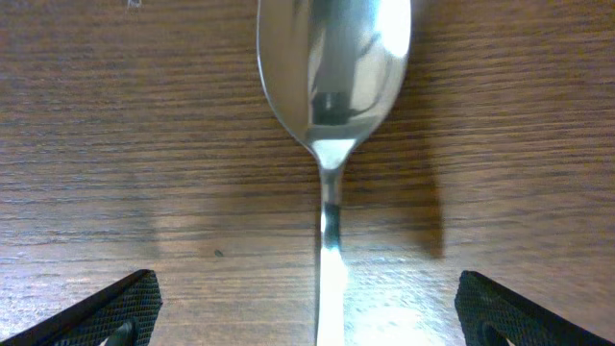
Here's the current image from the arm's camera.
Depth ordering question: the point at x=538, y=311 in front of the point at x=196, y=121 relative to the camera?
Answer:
yes
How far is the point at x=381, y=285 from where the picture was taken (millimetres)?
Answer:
109
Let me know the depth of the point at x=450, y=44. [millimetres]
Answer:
94
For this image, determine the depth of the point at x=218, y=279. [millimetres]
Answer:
109
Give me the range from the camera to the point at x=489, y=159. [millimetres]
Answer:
100
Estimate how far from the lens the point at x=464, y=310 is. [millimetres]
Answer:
90
